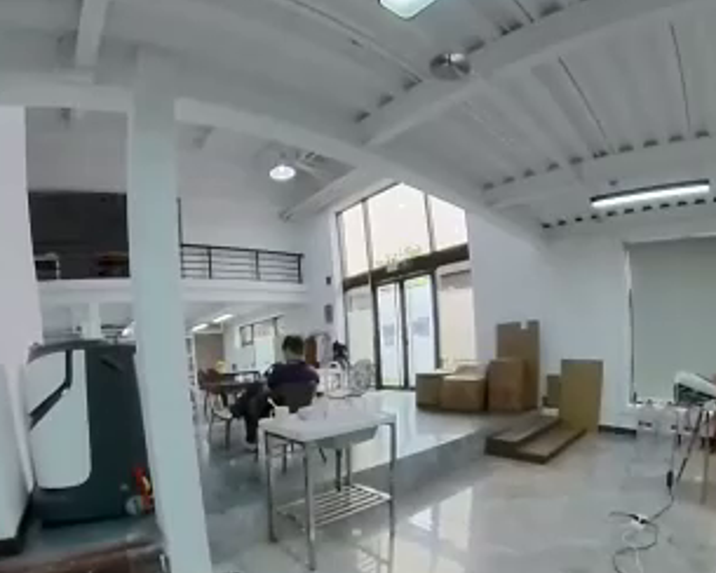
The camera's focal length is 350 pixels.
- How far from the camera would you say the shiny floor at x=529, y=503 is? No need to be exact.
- Its depth is about 2.29 meters.
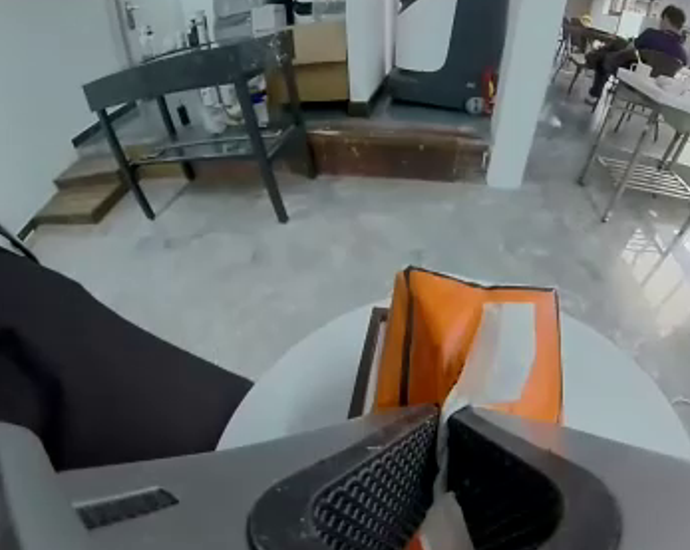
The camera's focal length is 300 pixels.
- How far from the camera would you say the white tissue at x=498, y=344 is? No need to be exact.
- Its depth is about 0.10 meters.
